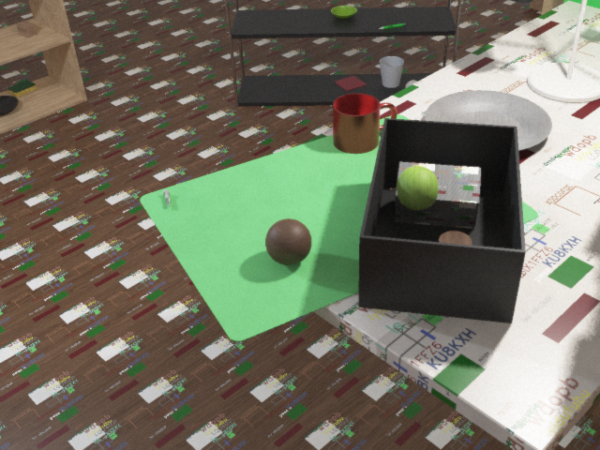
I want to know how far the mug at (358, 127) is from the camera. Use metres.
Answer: approx. 1.26 metres
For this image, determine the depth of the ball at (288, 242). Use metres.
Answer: approx. 1.01 metres
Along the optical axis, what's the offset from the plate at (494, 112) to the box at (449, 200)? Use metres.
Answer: approx. -0.32 metres
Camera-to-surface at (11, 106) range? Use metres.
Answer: approx. 2.75 metres
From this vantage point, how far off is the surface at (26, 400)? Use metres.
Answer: approx. 1.66 metres
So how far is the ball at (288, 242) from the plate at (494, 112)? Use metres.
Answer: approx. 0.58 metres
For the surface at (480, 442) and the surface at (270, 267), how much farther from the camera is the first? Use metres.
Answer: approx. 0.47 metres
